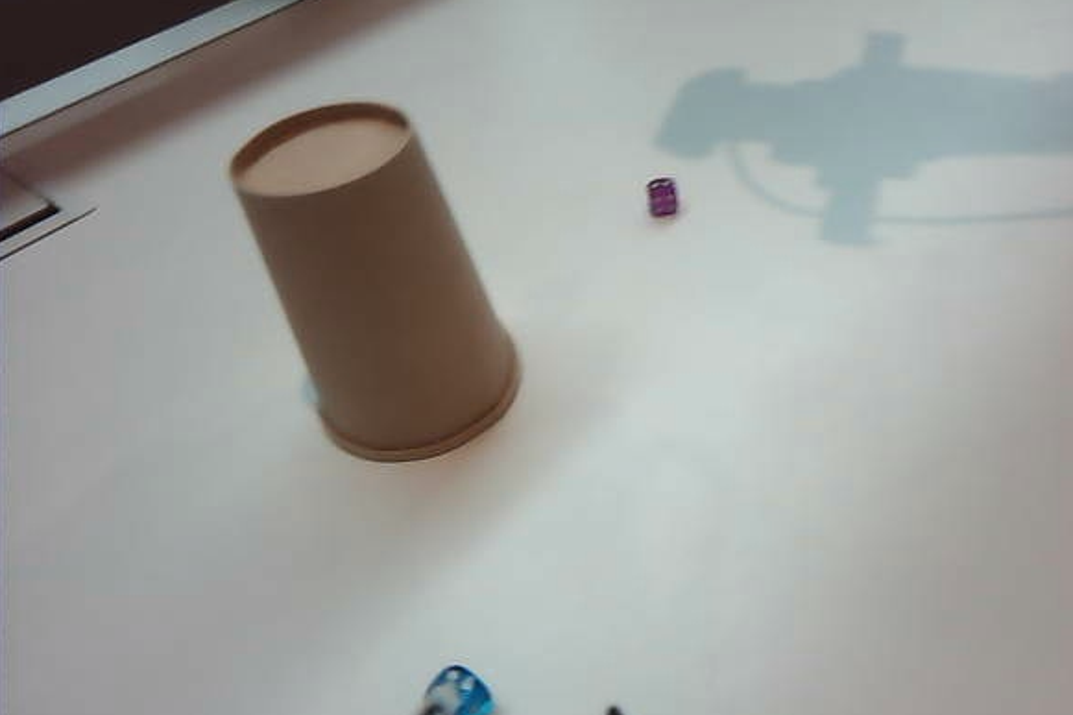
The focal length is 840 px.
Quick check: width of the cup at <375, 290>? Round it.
~2in
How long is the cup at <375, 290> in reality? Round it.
~4in
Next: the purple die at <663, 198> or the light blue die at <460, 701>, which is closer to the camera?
The light blue die
